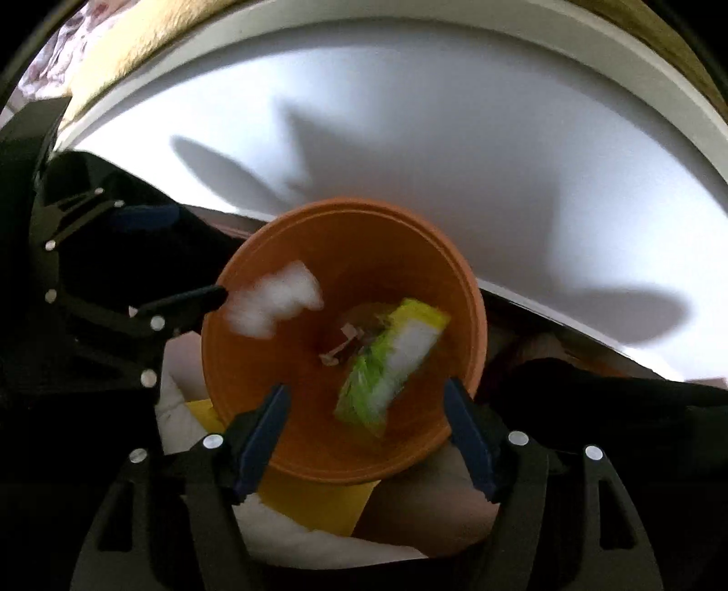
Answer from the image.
Prompt: What is the depth value of pixel (245, 315)? Reply in plain English.
Response: Somewhere near 26.8 cm.

Prompt: I need to know if pixel (243, 428) is closer than 5 cm to the camera.
Response: No.

Prompt: checking depth order, pixel (382, 359) or pixel (432, 96) nearer the camera? Reply in plain English.
Response: I'd say pixel (432, 96).

Prompt: is pixel (571, 326) behind pixel (409, 252) depth-wise
Response: Yes.

